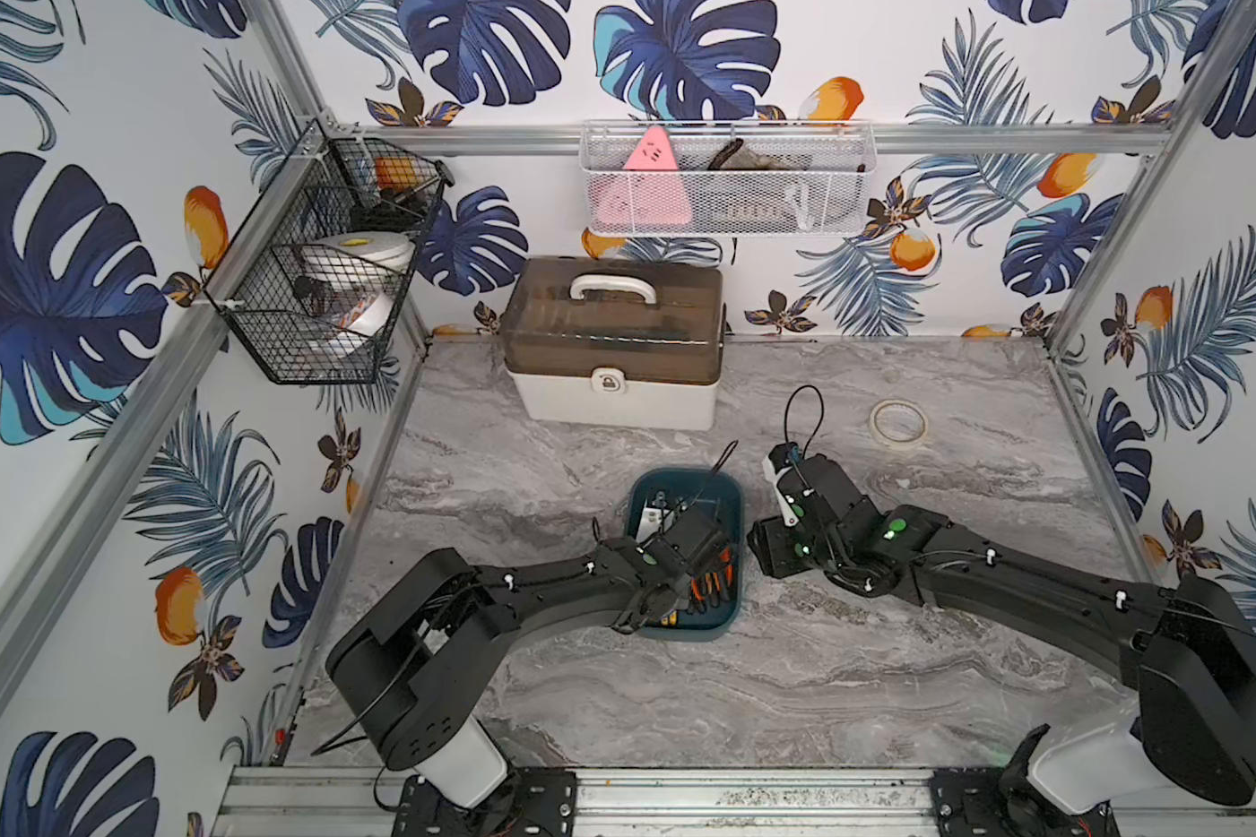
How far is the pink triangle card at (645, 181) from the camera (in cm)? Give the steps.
Opposite edges: (645, 137), (645, 225)
Real size ≈ 11.5 cm
Size in the image = 225 - 137 = 88 px
Focal length ≈ 670 px
Distance from the camera = focal length * real size / size in the image = 670 * 11.5 / 88 = 87.6 cm
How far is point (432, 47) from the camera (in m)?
0.867
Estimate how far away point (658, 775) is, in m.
0.793
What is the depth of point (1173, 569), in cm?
96.6
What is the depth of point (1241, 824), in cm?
75.7
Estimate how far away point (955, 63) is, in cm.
88.5
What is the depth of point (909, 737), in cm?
81.8
